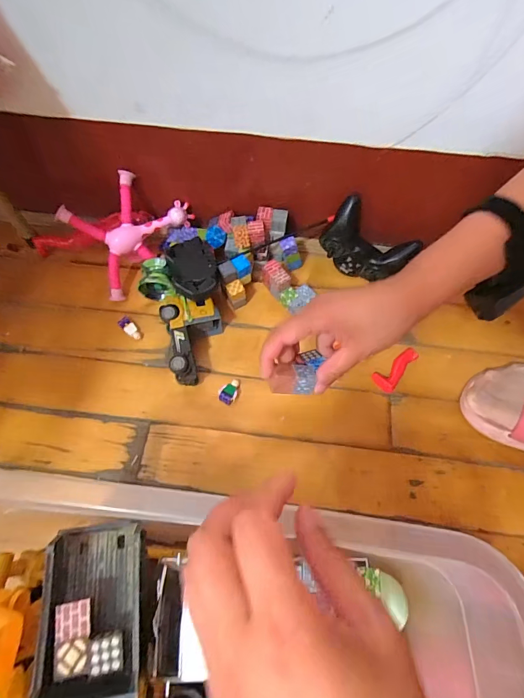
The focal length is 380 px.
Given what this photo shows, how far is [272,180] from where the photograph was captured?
1.644 feet

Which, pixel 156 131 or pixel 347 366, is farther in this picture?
pixel 156 131

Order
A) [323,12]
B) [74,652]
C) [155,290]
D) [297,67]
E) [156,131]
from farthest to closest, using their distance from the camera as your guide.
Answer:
1. [155,290]
2. [156,131]
3. [297,67]
4. [323,12]
5. [74,652]

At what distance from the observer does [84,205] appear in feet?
1.889

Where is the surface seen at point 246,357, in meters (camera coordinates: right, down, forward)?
(-0.020, 0.011, 0.508)

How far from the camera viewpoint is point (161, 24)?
321mm

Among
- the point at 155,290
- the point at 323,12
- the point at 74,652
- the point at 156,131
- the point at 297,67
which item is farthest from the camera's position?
the point at 155,290

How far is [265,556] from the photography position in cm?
15.0

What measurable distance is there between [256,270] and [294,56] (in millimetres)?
265

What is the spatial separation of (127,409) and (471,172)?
1.644 feet

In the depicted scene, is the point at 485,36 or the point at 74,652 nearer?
the point at 74,652

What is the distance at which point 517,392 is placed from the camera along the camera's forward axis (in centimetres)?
46.7

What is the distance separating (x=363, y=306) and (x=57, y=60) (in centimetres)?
38.1

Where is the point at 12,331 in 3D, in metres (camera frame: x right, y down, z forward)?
(-0.342, -0.024, 0.523)

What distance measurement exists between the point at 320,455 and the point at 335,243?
0.934 ft

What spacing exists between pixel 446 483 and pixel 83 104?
0.597 metres

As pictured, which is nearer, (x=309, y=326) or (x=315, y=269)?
(x=309, y=326)

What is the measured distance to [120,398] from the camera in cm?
48.6

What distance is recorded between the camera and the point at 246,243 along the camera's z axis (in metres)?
0.508

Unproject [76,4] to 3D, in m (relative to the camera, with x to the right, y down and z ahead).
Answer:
(-0.152, -0.283, 0.312)

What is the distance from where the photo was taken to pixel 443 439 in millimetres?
470

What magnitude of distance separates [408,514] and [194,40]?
523mm

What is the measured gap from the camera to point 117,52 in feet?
1.170
